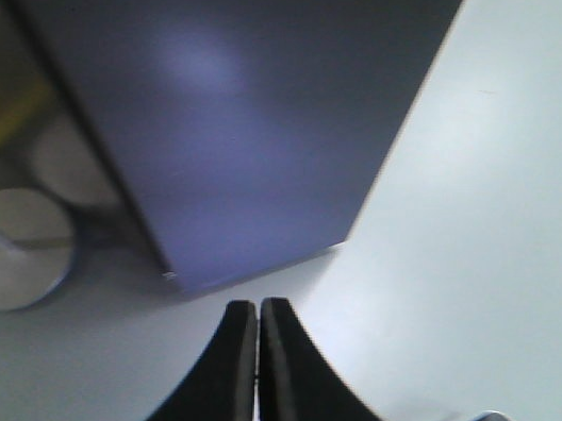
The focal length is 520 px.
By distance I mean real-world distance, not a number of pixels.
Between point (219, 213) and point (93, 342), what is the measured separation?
503 millimetres

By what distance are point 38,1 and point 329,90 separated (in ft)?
0.951

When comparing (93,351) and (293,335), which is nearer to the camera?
(293,335)

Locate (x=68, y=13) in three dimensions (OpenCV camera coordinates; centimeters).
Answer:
(-14.4, -13.4, 35.2)

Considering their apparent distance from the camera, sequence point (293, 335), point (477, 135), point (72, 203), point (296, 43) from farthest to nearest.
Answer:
1. point (477, 135)
2. point (72, 203)
3. point (296, 43)
4. point (293, 335)

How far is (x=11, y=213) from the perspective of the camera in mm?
1156

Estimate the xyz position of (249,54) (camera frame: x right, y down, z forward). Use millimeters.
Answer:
(-27, -133, 447)

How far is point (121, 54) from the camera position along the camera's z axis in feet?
1.326

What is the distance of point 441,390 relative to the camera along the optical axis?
109.6cm

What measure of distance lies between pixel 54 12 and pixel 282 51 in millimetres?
189

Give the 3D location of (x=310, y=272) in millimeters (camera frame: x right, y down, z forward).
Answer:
(64, 137, 1177)

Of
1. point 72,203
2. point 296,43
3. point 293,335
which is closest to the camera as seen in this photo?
point 293,335

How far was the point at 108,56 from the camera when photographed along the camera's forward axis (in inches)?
15.77

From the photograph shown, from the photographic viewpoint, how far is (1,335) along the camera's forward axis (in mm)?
1074

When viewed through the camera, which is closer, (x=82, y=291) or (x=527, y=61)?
(x=82, y=291)

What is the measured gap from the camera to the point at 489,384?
3.557ft

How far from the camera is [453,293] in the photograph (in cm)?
117.4

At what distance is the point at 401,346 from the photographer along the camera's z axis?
1130 millimetres

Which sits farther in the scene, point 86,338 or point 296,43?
point 86,338

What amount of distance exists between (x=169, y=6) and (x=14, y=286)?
0.912 metres

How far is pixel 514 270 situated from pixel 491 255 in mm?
54

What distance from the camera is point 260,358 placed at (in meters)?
0.105

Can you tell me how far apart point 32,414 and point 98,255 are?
0.322 meters
